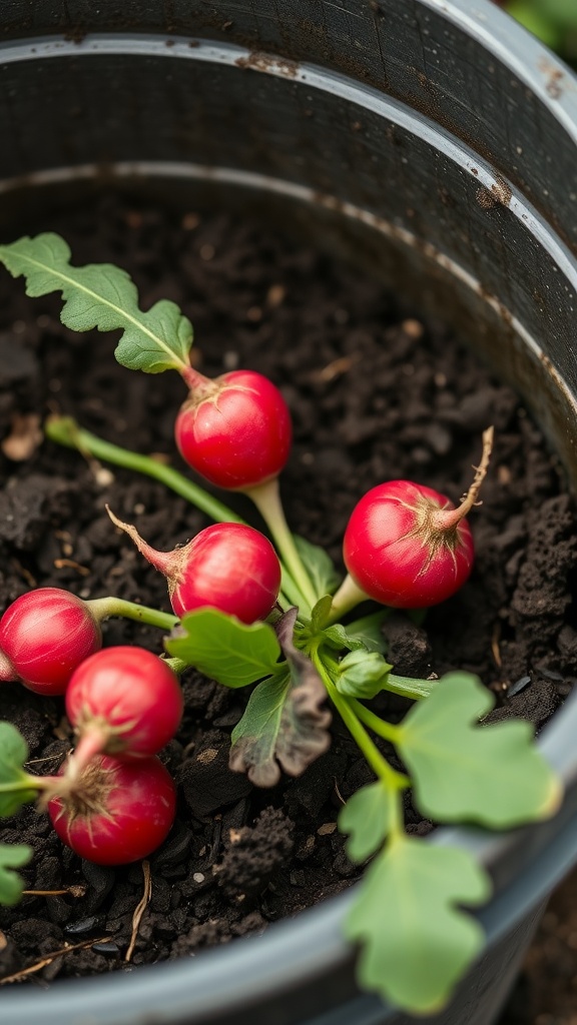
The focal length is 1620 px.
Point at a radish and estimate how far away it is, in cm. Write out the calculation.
Pixel: (409, 545)
Opposite edges: (331, 616), (491, 445)
Apparent size = √((491 - 331)² + (616 - 445)²) = 234 px
True size ≈ 5.3 cm
Distance = focal length · true size / apparent size = 1620 · 5.3 / 234 = 36.7 cm
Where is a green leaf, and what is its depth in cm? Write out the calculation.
Pixel: (417, 923)
Opposite edges: (401, 1007), (431, 845)
Apparent size = √((431 - 401)² + (1007 - 845)²) = 165 px
True size ≈ 2.9 cm
Distance = focal length · true size / apparent size = 1620 · 2.9 / 165 = 28.5 cm
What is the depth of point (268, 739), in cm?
34.4
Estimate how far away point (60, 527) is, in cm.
42.0
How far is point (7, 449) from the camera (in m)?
0.44
